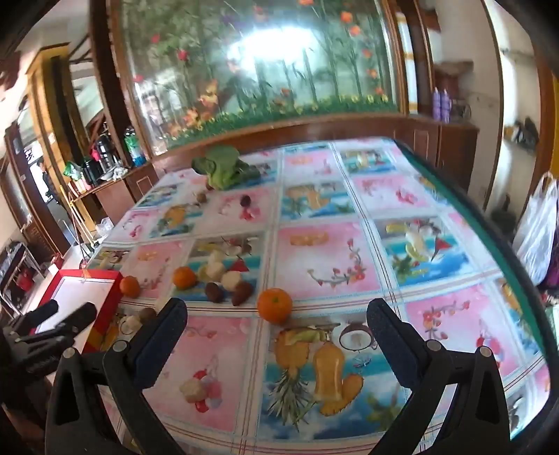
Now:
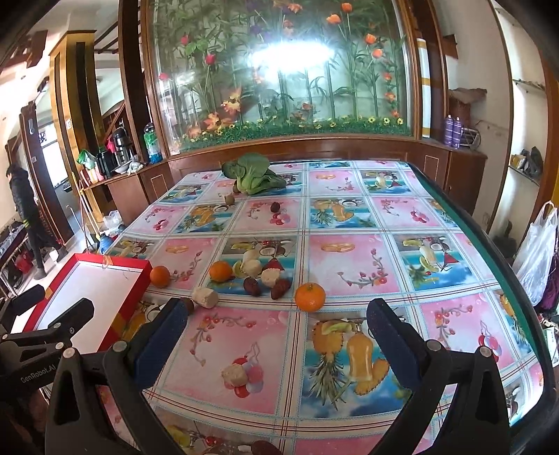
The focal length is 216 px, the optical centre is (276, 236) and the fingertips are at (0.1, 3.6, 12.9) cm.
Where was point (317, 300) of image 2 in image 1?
[278, 306]
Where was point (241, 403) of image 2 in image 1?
[200, 418]
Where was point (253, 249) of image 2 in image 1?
[219, 250]
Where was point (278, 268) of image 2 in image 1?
[239, 270]
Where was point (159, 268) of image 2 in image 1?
[128, 278]
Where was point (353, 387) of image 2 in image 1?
[318, 407]
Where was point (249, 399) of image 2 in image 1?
[208, 415]
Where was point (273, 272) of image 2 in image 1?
[233, 275]
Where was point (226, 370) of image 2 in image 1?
[184, 385]
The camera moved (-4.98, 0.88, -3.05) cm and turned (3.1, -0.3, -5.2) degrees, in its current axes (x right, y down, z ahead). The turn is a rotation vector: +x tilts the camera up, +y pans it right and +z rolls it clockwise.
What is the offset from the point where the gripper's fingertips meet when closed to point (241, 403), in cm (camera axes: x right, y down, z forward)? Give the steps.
Same point in image 1: (200, 418)
Lens distortion: too large to triangulate
Depth ≈ 15.7 cm
Right of the camera ≈ -3.4 cm
Down from the camera ≈ 15.7 cm
From the fingertips = (right, down, depth) - fingertips = (-3.4, 15.7, 15.7) - (0.1, 3.6, 12.9) = (-3.5, 12.1, 2.8) cm
Between the fingers? no
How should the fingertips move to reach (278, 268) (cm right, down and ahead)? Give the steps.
Same point in image 1: (239, 270)
Lens distortion: small
Without the rotation = (239, 270) rotated by (-3.1, 0.3, 5.2) degrees = (236, 279)
Shift in x = 236 - 278 = -42 px
Pixels from centre = 236 - 276 = -40 px
Depth = (focal length × move right - pixels from centre × move ahead) / shift = (216 × (-4.98) - (-40) × (-3.05)) / (-42) = (-1075.68 - 122) / (-42) = -1197.68 / (-42) = 28.5 cm
Right of the camera = (x - centre x) × depth / focal length = (278 - 276) × 28.5 / 216 = 0.3 cm
Down from the camera = (y - centre y) × depth / focal length = (268 - 236) × 28.5 / 216 = 4.2 cm
From the fingertips = (right, down, depth) - fingertips = (0.3, 4.2, 28.5) - (0.1, 3.6, 12.9) = (0.2, 0.6, 15.6) cm
Between the fingers? no
